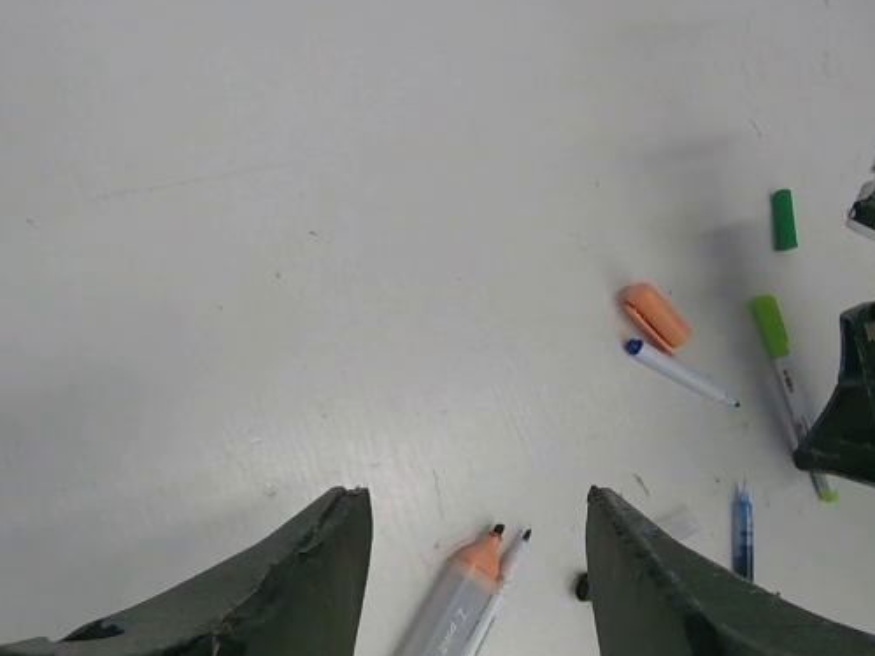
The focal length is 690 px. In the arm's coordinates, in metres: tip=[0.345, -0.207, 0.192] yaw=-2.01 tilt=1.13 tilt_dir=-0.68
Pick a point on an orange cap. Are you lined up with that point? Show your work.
Orange cap: pixel (660, 323)
Going straight down, the gripper lands at: (305, 526)
Gap right in the image ≈ 0.185 m
Gap up in the image ≈ 0.116 m
Image right, in the arm's axes = (cos(yaw), sin(yaw)) = (cos(-2.01), sin(-2.01)) = (-0.425, -0.905)
Image up, in the arm's axes = (-sin(yaw), cos(yaw)) = (0.905, -0.425)
Move = gap right × image right + gap up × image up = 0.185 × (-0.425, -0.905) + 0.116 × (0.905, -0.425) = (0.026, -0.217) m
New position = tip + move = (0.345, -0.207) + (0.026, -0.217) = (0.371, -0.424) m
Distance to move = √(0.026² + (-0.217)²) = 0.219 m
Lined up (within 0.02 m)? 0.219 ≥ 0.02, so no
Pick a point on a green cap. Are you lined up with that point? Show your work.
Green cap: pixel (765, 307)
Going straight down, the gripper lands at: (305, 526)
Gap right in the image ≈ 0.277 m
Gap up in the image ≈ 0.144 m
Image right, in the arm's axes = (cos(yaw), sin(yaw)) = (cos(-2.01), sin(-2.01)) = (-0.425, -0.905)
Image up, in the arm's axes = (-sin(yaw), cos(yaw)) = (0.905, -0.425)
Move = gap right × image right + gap up × image up = 0.277 × (-0.425, -0.905) + 0.144 × (0.905, -0.425) = (0.013, -0.312) m
New position = tip + move = (0.345, -0.207) + (0.013, -0.312) = (0.358, -0.519) m
Distance to move = √(0.013² + (-0.312)²) = 0.312 m
Lined up (within 0.02 m)? 0.312 ≥ 0.02, so no
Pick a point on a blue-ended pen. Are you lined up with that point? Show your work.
Blue-ended pen: pixel (742, 509)
Going straight down, the gripper lands at: (305, 526)
Gap right in the image ≈ 0.257 m
Gap up in the image ≈ 0.017 m
Image right, in the arm's axes = (cos(yaw), sin(yaw)) = (cos(-2.01), sin(-2.01)) = (-0.425, -0.905)
Image up, in the arm's axes = (-sin(yaw), cos(yaw)) = (0.905, -0.425)
Move = gap right × image right + gap up × image up = 0.257 × (-0.425, -0.905) + 0.017 × (0.905, -0.425) = (-0.094, -0.240) m
New position = tip + move = (0.345, -0.207) + (-0.094, -0.240) = (0.251, -0.447) m
Distance to move = √((-0.094)² + (-0.240)²) = 0.258 m
Lined up (within 0.02 m)? 0.258 ≥ 0.02, so no
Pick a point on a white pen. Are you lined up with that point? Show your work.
White pen: pixel (656, 360)
Going straight down, the gripper lands at: (305, 526)
Gap right in the image ≈ 0.190 m
Gap up in the image ≈ 0.098 m
Image right, in the arm's axes = (cos(yaw), sin(yaw)) = (cos(-2.01), sin(-2.01)) = (-0.425, -0.905)
Image up, in the arm's axes = (-sin(yaw), cos(yaw)) = (0.905, -0.425)
Move = gap right × image right + gap up × image up = 0.190 × (-0.425, -0.905) + 0.098 × (0.905, -0.425) = (0.008, -0.214) m
New position = tip + move = (0.345, -0.207) + (0.008, -0.214) = (0.353, -0.421) m
Distance to move = √(0.008² + (-0.214)²) = 0.214 m
Lined up (within 0.02 m)? 0.214 ≥ 0.02, so no
